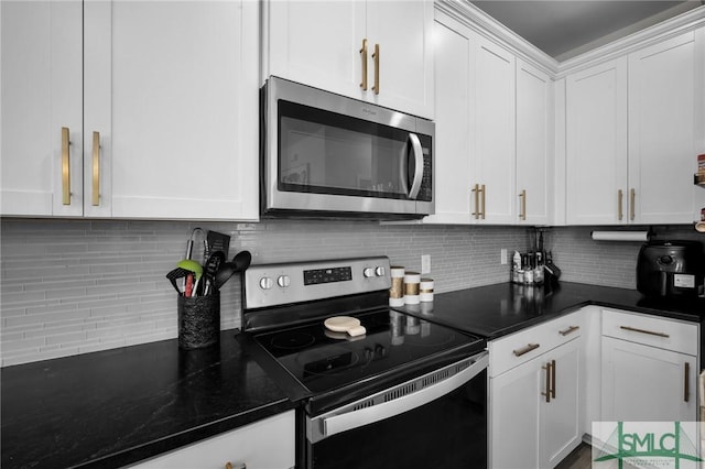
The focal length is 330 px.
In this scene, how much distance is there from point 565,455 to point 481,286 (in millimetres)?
978

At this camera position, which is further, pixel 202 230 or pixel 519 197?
pixel 519 197

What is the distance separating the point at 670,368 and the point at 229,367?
79.2 inches

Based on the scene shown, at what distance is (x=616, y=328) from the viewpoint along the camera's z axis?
5.82ft

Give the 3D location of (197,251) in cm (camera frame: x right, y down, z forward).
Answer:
(-58, 6, 125)

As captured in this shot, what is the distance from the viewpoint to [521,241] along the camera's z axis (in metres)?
2.54

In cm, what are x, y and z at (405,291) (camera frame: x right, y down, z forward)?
(28, 30, 174)

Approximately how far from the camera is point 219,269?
1.18 metres

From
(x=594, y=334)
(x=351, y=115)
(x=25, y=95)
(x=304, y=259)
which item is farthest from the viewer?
(x=594, y=334)

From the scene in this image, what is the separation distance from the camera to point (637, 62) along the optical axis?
193 centimetres

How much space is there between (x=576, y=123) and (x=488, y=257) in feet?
3.41

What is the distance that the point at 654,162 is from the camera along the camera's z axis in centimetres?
187

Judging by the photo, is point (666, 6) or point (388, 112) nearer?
point (388, 112)

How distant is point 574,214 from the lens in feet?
7.24

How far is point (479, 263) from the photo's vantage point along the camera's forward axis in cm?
227

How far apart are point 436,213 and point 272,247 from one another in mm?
775

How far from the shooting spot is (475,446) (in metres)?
1.19

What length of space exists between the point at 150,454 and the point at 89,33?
968 millimetres

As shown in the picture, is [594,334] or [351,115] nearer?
[351,115]

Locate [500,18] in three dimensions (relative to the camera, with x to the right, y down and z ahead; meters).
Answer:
(0.96, -1.41, 2.17)

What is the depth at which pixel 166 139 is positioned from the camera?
0.93m

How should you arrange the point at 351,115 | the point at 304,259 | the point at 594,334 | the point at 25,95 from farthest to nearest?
the point at 594,334 → the point at 304,259 → the point at 351,115 → the point at 25,95

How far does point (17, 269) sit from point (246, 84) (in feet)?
2.84
